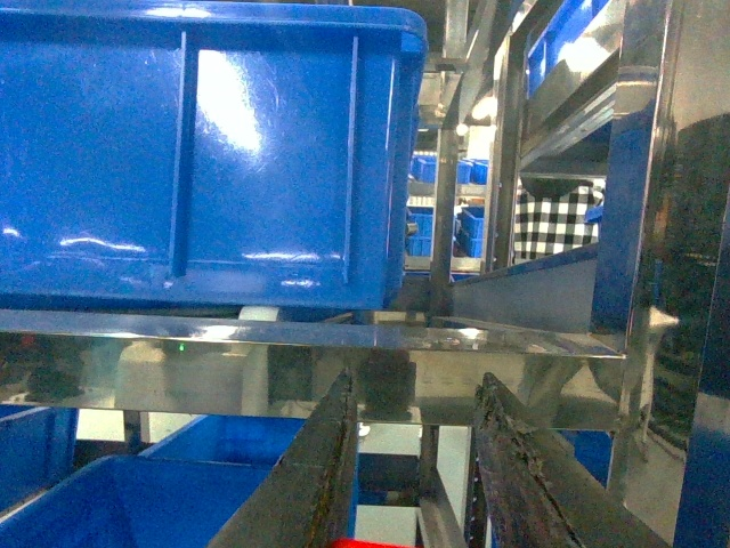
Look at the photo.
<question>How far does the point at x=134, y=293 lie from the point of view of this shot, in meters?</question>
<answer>0.264 meters</answer>
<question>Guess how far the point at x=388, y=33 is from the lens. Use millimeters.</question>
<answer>253 millimeters</answer>
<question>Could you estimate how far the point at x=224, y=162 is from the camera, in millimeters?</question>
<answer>264 millimeters</answer>
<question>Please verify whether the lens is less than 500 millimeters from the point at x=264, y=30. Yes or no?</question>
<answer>Yes</answer>
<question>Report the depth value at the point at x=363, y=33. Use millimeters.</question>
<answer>253 millimeters</answer>
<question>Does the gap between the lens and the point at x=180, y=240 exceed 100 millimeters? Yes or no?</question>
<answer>Yes</answer>
